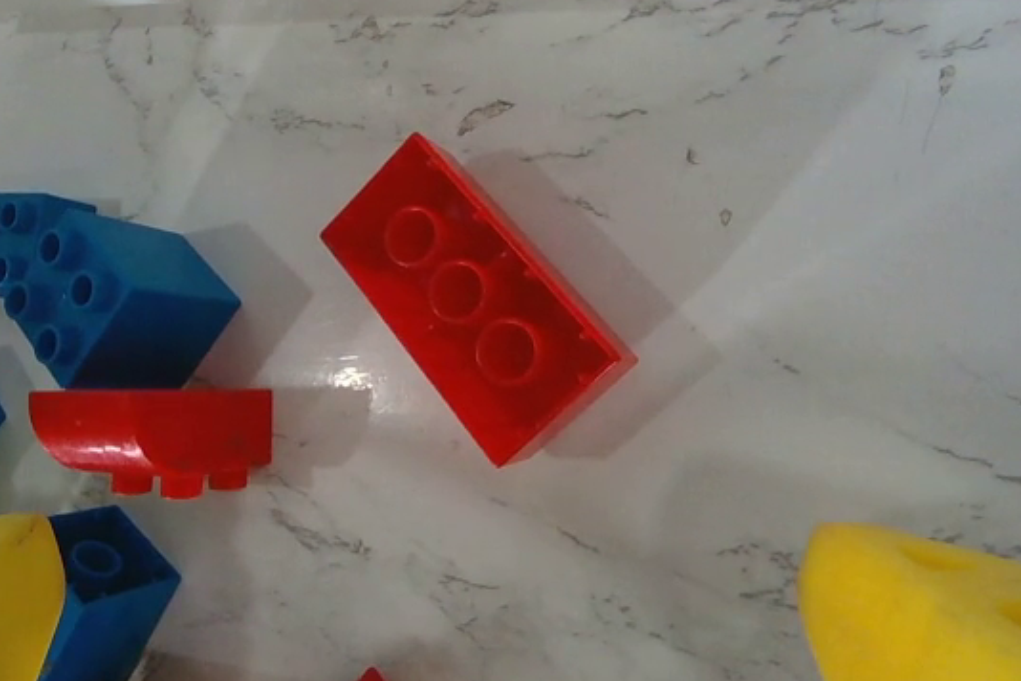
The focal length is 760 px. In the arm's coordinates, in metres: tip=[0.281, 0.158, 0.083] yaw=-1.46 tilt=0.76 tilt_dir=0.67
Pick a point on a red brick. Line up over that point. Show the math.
Red brick: at (478, 299)
Where the gripper would land: (588, 500)
Offset right in the image ≈ -0.016 m
Offset up in the image ≈ 0.041 m
Image right, in the arm's axes = (cos(yaw), sin(yaw)) = (cos(-1.46), sin(-1.46)) = (0.111, -0.994)
Image up, in the arm's axes = (-sin(yaw), cos(yaw)) = (0.994, 0.111)
Move = offset right * image right + offset up * image up = -0.016 * (0.111, -0.994) + 0.041 * (0.994, 0.111) = (0.039, 0.020) m
New position = tip + move = (0.281, 0.158) + (0.039, 0.020) = (0.320, 0.178) m
Distance to move = sqrt(0.039^2 + 0.020^2) = 0.044 m
Lined up to begin with (within 0.02 m)? 0.044 >= 0.02, so no
